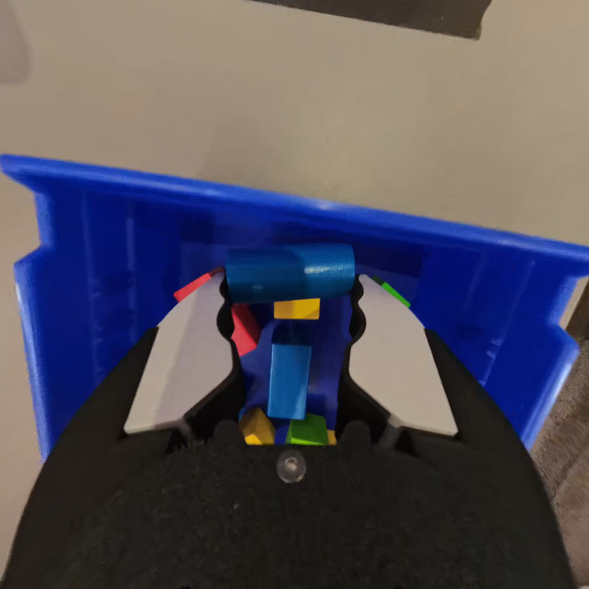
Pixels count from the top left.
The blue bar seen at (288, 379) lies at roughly 179 millimetres from the camera.
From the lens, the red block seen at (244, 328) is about 170 millimetres away.
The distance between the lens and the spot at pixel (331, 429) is 230 millimetres.
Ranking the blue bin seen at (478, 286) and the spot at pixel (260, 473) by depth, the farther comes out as the blue bin seen at (478, 286).
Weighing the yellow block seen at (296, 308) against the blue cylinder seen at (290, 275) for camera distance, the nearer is the blue cylinder.
